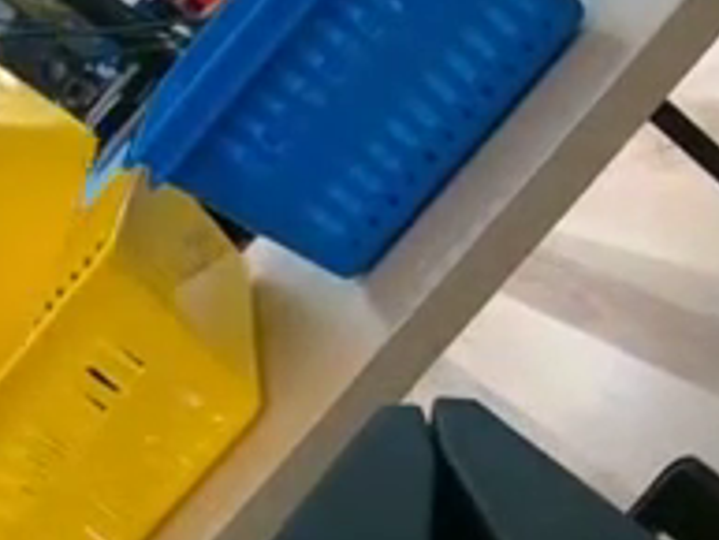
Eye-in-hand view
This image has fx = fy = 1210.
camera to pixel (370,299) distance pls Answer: 11.4 inches
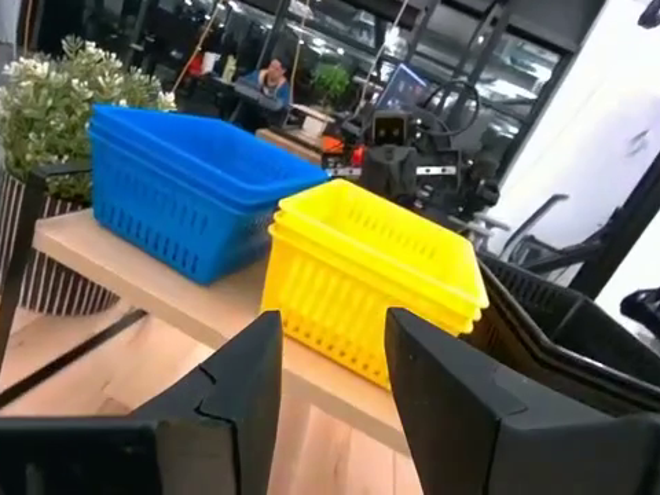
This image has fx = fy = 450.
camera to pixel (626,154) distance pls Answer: 181.8 inches
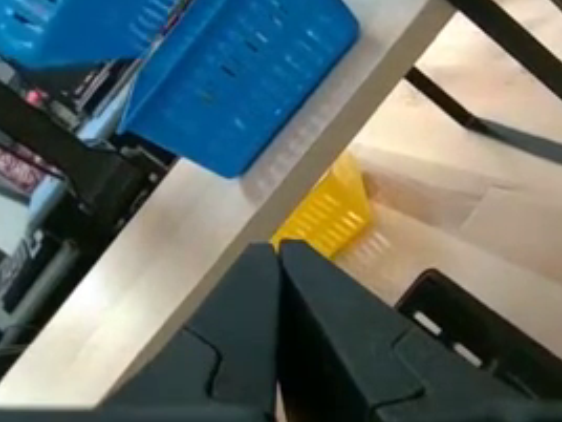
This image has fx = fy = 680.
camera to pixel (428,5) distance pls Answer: 10.2 inches
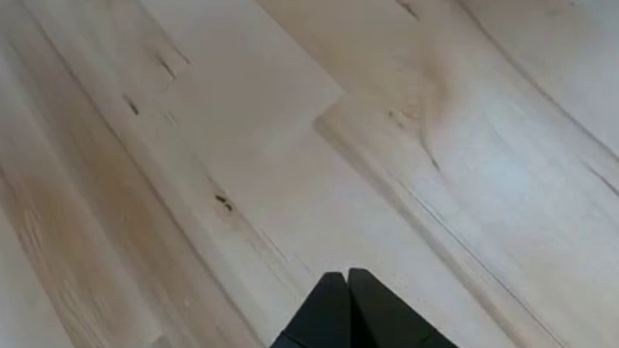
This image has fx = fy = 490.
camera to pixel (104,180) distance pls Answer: 9.9 inches
